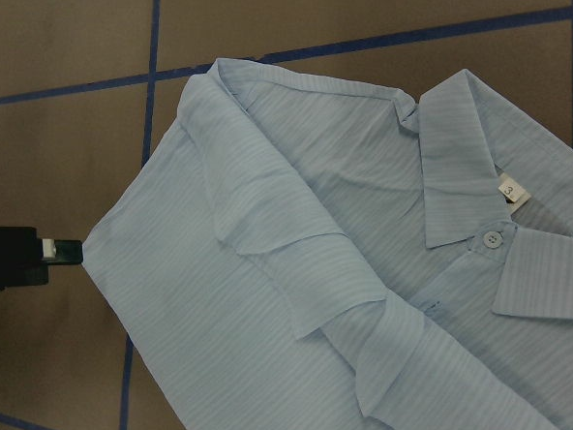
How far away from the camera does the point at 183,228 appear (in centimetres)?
44.1

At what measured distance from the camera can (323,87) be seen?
0.39m

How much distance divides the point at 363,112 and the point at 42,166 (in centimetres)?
39.5

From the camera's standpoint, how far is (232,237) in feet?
1.36

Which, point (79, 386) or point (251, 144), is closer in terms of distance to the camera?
point (251, 144)

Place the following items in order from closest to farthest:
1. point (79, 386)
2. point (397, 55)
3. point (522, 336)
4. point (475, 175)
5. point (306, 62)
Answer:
point (522, 336) < point (475, 175) < point (397, 55) < point (306, 62) < point (79, 386)

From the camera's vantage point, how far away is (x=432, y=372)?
0.32m

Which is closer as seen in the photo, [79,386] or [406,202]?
[406,202]

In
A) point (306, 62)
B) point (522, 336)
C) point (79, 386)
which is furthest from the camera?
point (79, 386)

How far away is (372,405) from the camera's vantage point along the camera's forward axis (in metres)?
0.34

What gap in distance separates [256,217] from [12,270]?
0.21 meters

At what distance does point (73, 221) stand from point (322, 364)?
32.6cm

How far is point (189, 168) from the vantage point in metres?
0.45

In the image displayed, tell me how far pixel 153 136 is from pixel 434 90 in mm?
283

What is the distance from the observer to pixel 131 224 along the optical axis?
470 millimetres

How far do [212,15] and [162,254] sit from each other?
0.25 metres

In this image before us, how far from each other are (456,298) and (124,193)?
0.34 metres

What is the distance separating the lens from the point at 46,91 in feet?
1.80

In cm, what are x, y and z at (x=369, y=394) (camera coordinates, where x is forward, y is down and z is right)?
(34.3, 13.8, 6.3)

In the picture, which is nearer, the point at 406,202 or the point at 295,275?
the point at 406,202

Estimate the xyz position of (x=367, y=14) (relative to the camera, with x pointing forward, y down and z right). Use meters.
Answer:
(0.381, -0.171, 0.069)

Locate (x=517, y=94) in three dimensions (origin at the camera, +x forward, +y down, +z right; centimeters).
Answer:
(32.8, -8.9, 17.0)

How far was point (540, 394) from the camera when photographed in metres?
0.30
